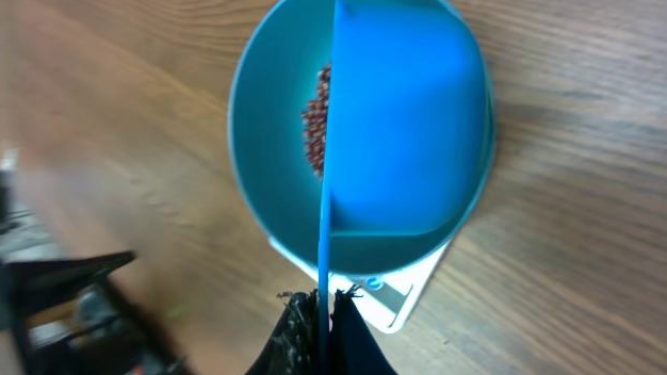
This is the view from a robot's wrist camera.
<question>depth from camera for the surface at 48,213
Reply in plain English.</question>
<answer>The distance from the camera to the surface at 48,213 is 67.6 cm.</answer>
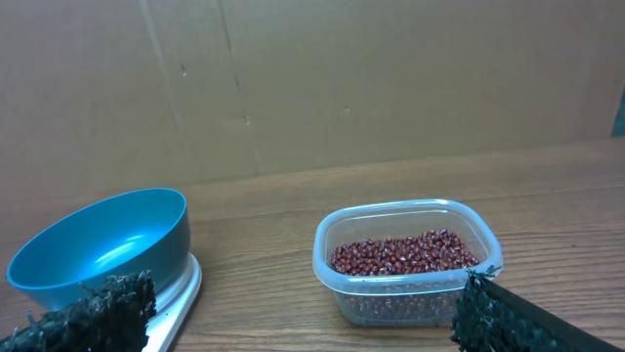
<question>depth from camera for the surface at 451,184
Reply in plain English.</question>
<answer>The distance from the camera to the surface at 451,184 is 50.4 cm.</answer>
